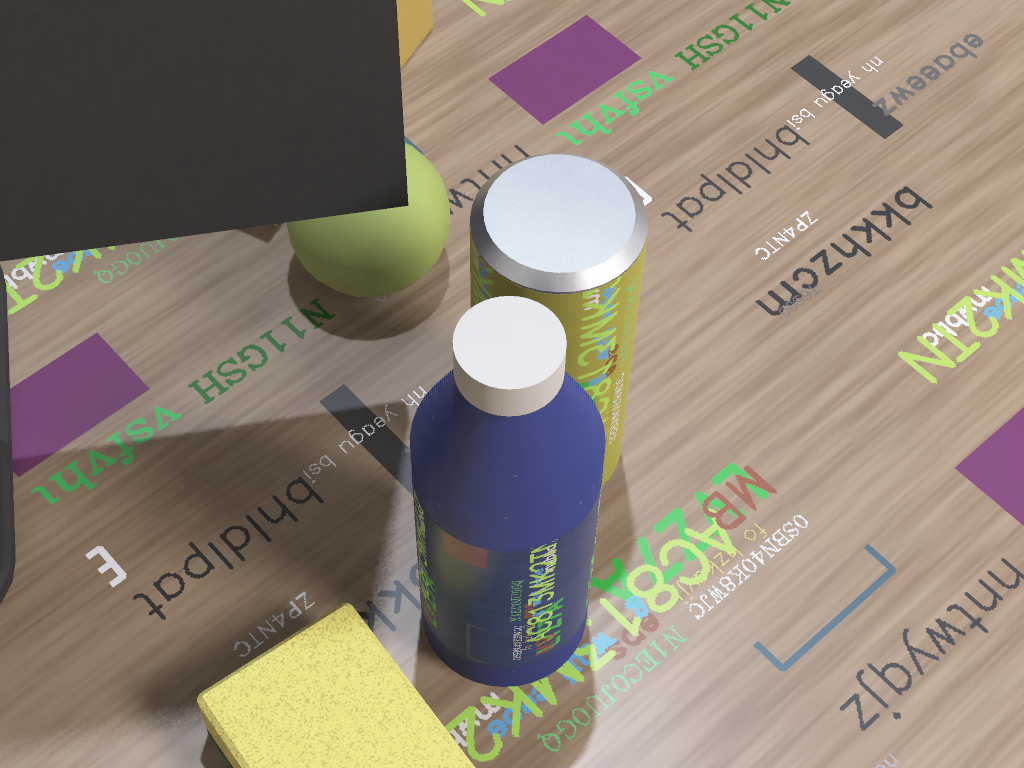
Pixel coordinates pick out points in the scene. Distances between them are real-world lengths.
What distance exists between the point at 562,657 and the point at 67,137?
0.23 meters

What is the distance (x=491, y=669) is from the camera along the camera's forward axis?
564mm

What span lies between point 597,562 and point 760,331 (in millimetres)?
117

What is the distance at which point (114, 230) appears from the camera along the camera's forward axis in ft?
1.80

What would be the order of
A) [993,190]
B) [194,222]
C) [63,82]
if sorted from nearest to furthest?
[63,82] < [194,222] < [993,190]

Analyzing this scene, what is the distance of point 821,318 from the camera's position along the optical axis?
0.66m

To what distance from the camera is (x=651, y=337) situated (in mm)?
653

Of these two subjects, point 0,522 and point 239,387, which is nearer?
point 0,522

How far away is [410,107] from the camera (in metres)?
0.72

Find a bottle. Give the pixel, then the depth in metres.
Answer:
(506, 497), 0.478 metres

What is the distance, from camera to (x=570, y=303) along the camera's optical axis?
507mm

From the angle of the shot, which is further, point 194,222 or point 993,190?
point 993,190

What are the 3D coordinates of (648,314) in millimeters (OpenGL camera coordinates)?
(52, 26, -659)

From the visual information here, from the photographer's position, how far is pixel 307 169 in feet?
1.78

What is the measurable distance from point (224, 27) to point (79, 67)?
4.3 centimetres

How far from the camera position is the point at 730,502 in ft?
2.02

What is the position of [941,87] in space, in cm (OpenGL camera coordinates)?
(17.9, 12.4, -72.6)

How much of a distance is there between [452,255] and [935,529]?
0.685ft
